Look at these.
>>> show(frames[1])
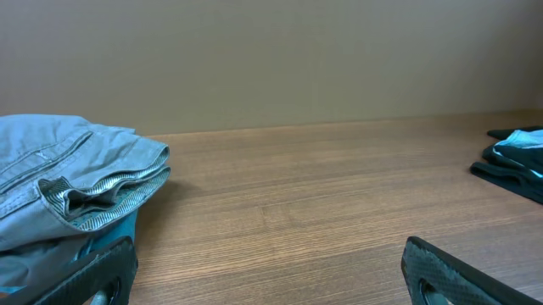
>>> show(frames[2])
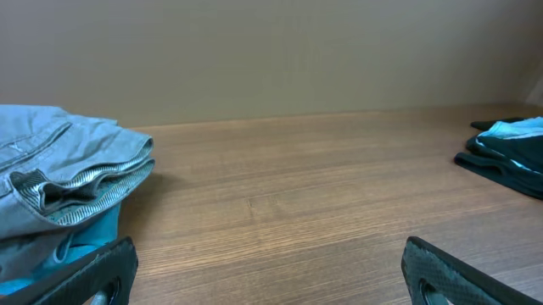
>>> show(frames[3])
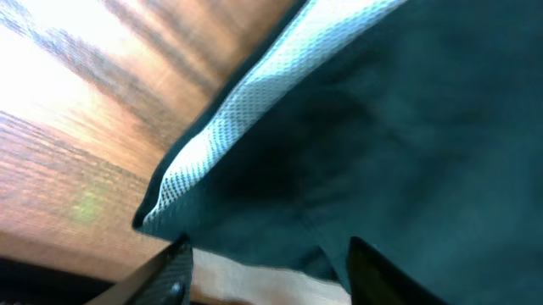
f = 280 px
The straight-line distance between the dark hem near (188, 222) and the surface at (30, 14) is 8.8 centimetres.
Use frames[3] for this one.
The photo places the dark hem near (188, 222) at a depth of 12.2 centimetres.
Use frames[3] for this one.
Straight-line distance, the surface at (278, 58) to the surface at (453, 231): 14.6 centimetres.
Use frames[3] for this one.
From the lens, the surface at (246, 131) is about 9.6 centimetres away.
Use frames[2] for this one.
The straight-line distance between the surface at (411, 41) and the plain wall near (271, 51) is 34.5 centimetres.
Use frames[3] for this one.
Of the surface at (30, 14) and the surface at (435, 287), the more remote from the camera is the surface at (435, 287).
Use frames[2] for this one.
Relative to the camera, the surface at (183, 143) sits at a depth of 52.1 centimetres.
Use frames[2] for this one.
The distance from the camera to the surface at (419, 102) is 75.0 centimetres.
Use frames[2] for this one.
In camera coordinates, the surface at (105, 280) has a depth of 7.8 centimetres.
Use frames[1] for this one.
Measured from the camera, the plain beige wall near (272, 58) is 57.5 centimetres away.
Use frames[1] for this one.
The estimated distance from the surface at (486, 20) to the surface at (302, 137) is 52.8 centimetres.
